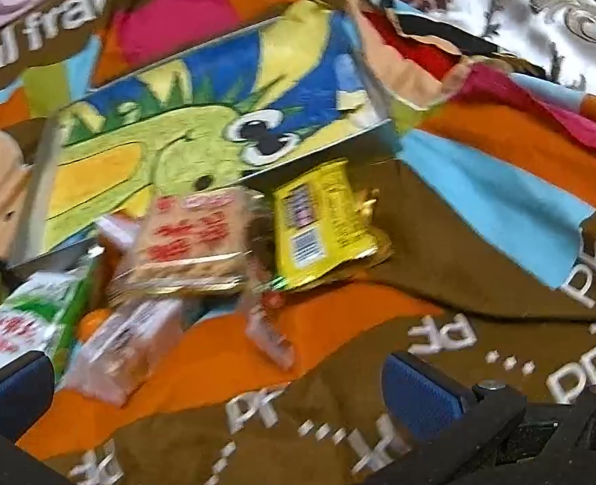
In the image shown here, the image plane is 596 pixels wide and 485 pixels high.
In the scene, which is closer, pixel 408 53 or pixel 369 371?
pixel 369 371

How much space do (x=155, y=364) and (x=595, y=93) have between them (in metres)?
0.295

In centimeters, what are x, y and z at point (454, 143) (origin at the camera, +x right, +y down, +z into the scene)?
(10.7, -6.5, 32.8)

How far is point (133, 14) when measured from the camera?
57.3 cm

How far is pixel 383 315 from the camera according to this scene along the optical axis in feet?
0.791

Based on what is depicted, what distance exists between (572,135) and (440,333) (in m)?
0.122

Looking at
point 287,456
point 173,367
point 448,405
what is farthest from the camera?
point 173,367

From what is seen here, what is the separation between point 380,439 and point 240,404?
2.98 inches

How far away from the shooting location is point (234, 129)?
0.466 metres

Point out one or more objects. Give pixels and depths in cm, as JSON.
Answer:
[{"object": "yellow packet", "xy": [317, 224], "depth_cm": 28.9}, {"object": "cracker pack", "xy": [191, 251], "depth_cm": 28.8}, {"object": "pink packet", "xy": [124, 349], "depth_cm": 25.8}]

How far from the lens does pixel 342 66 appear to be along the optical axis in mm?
452

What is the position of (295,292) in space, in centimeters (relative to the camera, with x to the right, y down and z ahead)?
(-0.1, 2.7, 27.6)

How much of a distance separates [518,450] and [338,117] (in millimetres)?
372

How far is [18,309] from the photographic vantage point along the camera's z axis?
324 mm

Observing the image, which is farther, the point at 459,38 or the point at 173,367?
the point at 459,38

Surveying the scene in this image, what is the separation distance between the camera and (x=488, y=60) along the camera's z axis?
0.320 meters

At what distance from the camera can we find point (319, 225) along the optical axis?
287 millimetres

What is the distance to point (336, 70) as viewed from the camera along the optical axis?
1.538ft
